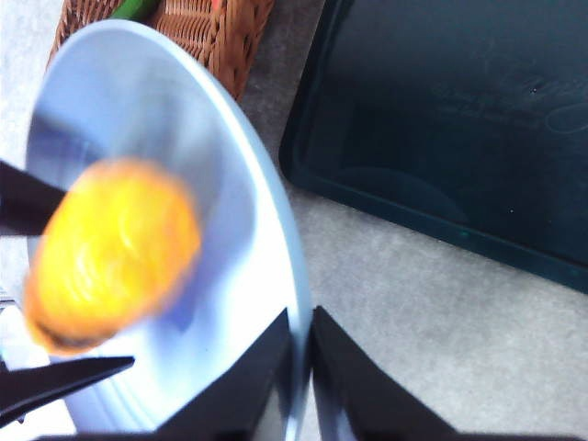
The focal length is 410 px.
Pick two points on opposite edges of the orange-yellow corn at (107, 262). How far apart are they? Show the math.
Actual span: about 5.7 cm
Edges: (47, 225), (169, 300)
Span in the image = sqrt((169 - 47)^2 + (300 - 225)^2) = 143 px
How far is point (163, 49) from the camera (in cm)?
12.9
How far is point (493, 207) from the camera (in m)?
0.202
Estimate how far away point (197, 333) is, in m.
0.170
